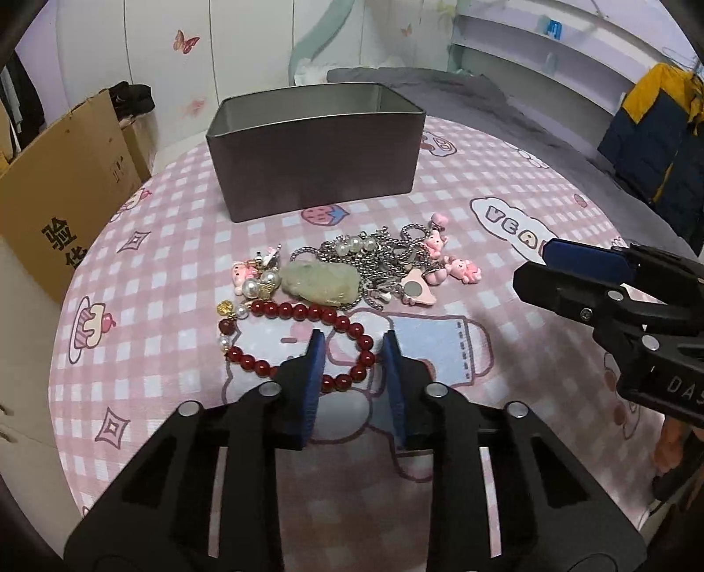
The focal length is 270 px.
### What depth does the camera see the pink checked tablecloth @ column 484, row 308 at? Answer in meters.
0.140

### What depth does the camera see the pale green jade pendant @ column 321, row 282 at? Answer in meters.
0.138

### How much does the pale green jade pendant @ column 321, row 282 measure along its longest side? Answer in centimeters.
4.4

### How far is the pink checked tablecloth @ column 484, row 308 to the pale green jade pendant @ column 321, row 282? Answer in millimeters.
91

